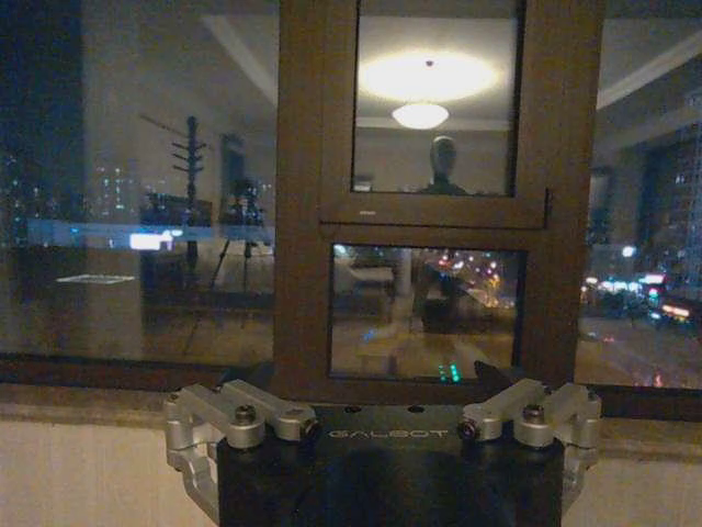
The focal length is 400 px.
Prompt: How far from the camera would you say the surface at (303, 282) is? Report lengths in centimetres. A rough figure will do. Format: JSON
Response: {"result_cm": 79}

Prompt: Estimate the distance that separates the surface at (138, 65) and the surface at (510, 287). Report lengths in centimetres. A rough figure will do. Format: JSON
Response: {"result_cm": 88}

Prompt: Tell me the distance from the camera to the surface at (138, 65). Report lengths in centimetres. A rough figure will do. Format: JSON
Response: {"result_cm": 80}

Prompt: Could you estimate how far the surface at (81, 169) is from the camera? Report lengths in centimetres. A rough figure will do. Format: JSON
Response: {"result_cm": 82}

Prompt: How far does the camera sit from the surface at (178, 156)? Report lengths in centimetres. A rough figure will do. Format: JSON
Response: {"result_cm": 81}

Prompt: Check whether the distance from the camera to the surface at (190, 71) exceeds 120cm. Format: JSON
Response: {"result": false}

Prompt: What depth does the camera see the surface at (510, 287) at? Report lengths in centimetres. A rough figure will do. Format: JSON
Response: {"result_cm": 81}

